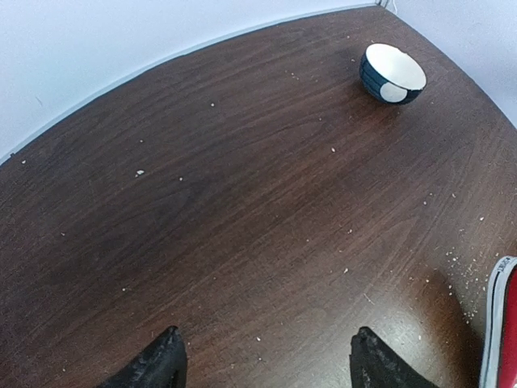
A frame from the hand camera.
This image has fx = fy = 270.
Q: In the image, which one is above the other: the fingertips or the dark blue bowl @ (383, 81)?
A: In the image, the dark blue bowl @ (383, 81) is above the fingertips.
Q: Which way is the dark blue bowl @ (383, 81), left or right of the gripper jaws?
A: Pretty sure it's right.
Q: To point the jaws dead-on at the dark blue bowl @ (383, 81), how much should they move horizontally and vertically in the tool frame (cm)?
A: Shift 16.8 centimeters to the right and 10.5 centimeters up.
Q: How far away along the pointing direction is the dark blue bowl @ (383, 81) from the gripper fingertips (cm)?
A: About 32.8 centimeters, forward only.
